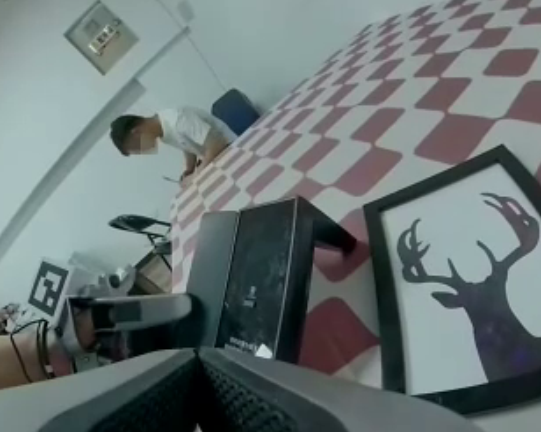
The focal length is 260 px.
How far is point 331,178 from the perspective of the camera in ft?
1.26

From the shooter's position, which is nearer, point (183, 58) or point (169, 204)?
point (183, 58)

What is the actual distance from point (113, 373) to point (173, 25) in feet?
8.78

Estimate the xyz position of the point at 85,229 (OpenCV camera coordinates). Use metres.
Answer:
(-1.882, 0.136, 2.280)

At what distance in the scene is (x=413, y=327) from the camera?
177mm

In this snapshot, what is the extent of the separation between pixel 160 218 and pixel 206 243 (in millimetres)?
2511

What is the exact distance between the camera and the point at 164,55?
2.02 metres

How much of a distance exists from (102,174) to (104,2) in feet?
5.34

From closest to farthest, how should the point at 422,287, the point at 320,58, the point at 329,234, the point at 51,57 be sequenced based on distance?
the point at 422,287
the point at 329,234
the point at 320,58
the point at 51,57

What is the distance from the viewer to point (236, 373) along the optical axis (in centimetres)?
8.8

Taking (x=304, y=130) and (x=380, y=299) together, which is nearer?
(x=380, y=299)

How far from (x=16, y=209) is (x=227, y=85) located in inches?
97.30

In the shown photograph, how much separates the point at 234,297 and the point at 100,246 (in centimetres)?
280.4

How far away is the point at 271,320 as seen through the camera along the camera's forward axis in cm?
18.1

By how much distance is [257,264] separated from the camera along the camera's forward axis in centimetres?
21.0

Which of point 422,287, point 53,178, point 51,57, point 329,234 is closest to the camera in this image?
point 422,287

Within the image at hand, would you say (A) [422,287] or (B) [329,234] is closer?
(A) [422,287]

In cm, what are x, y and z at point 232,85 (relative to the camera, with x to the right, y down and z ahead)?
(-29.6, -117.0, 222.5)

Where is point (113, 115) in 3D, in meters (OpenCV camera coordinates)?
(-1.400, -0.958, 2.061)

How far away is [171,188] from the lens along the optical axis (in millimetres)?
2492

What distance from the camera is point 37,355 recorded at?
0.19m

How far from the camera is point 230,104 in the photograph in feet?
5.99

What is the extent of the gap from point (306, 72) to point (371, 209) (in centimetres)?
143.2
